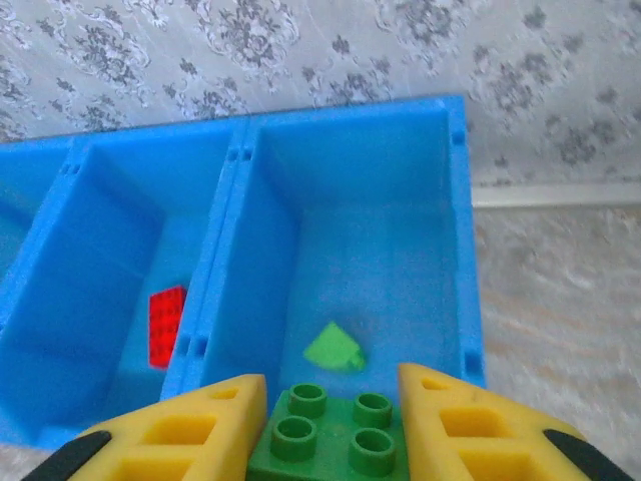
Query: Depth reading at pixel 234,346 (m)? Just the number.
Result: 0.239
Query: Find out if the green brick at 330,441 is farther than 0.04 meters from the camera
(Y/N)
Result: Y
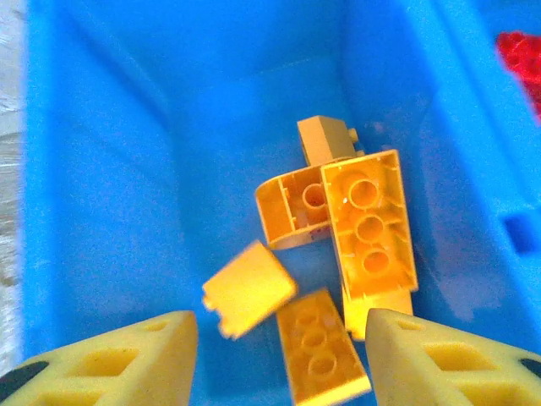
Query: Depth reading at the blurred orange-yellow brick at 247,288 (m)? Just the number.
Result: 0.168
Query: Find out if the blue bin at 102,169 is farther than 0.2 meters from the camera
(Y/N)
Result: N
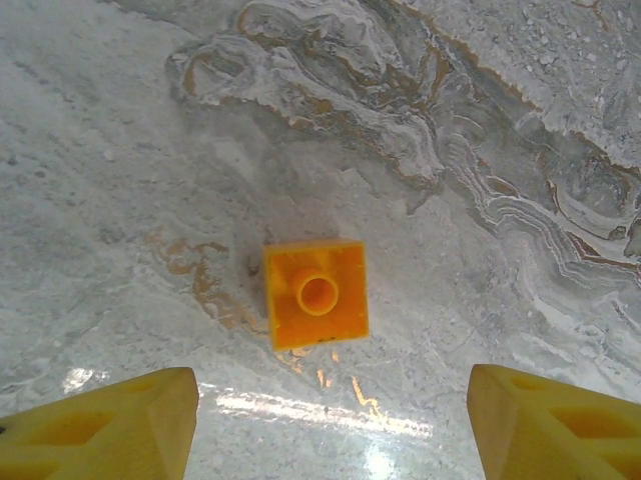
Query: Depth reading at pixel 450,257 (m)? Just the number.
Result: 0.159
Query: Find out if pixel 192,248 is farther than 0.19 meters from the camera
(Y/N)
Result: N
